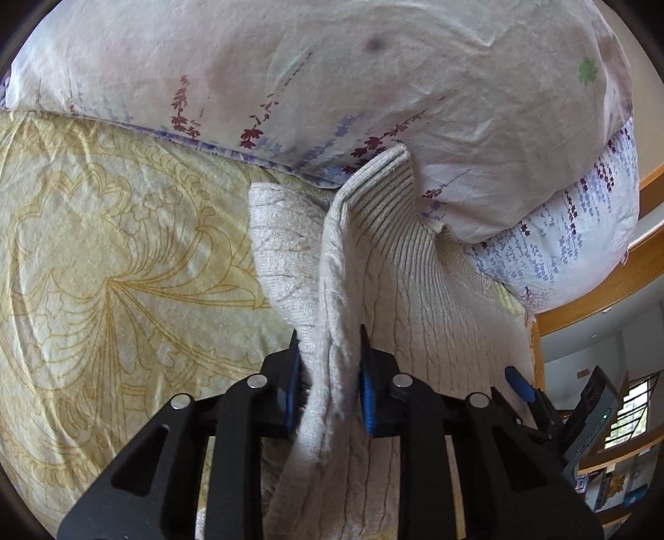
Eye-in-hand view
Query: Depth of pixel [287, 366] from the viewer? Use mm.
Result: 85
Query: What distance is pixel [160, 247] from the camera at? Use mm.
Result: 97
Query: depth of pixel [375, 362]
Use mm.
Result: 89
